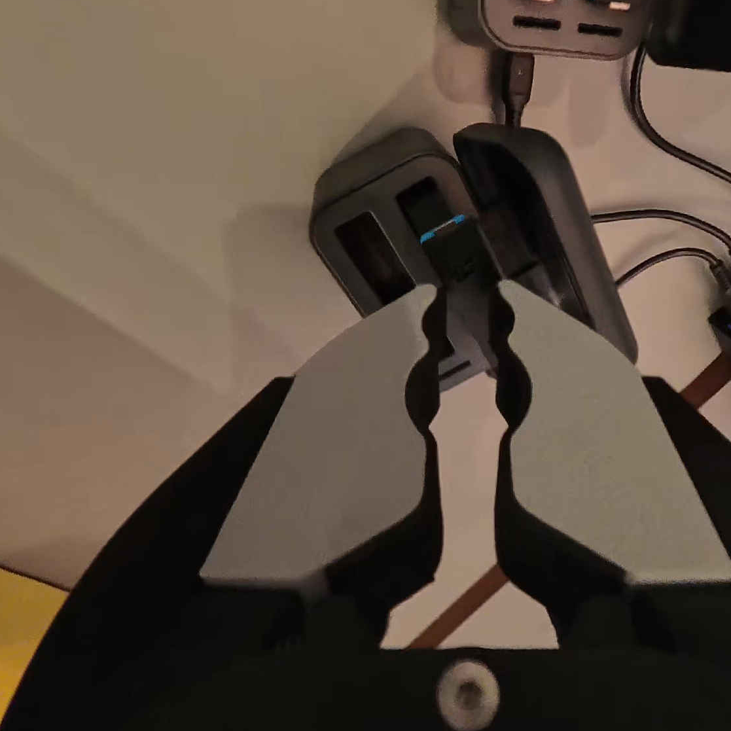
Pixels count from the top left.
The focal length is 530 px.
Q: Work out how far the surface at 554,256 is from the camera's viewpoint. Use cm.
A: Maybe 12.2 cm.
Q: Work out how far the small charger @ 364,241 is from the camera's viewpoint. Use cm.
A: Maybe 15.3 cm.
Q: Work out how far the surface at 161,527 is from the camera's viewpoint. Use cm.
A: Maybe 7.8 cm.
